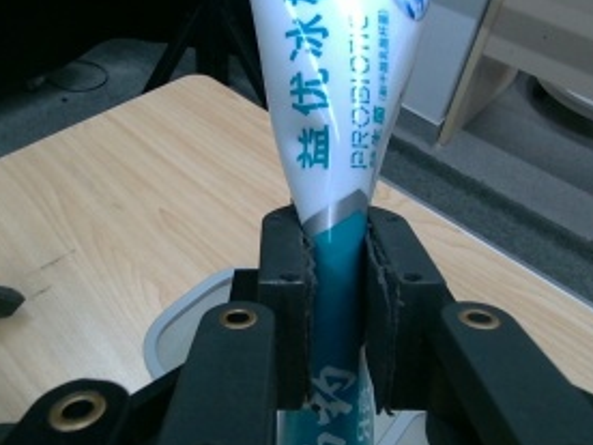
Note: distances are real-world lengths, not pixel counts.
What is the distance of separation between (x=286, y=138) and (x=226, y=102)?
47.4 cm

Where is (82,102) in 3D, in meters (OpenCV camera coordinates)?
(-0.706, -0.398, 1.520)

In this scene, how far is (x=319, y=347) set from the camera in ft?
0.306

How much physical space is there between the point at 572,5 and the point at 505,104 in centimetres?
62.4

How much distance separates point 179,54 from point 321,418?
148.5 centimetres

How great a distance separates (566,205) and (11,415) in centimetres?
145.1

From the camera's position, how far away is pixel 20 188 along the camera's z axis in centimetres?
42.2

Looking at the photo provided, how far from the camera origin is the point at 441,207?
133.6 centimetres

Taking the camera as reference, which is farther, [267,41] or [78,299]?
[78,299]

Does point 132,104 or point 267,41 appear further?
point 132,104

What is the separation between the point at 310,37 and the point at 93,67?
1.820m

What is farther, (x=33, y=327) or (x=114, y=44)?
(x=114, y=44)

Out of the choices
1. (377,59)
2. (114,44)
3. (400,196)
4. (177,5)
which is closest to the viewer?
(377,59)

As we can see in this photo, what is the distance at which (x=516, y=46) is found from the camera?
1211mm

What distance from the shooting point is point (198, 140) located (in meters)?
0.490

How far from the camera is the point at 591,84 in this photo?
115.0 centimetres

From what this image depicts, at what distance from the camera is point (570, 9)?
1096 millimetres

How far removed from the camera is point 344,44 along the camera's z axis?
0.277 ft

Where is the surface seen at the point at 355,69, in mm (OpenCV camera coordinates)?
(11, -28, 86)

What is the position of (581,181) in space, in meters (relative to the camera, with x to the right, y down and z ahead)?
(0.878, -0.126, 1.443)

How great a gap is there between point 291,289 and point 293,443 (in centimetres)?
4.1

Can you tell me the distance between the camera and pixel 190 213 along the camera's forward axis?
1.376ft

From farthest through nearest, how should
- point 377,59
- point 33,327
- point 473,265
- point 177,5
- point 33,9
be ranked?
point 177,5, point 33,9, point 473,265, point 33,327, point 377,59
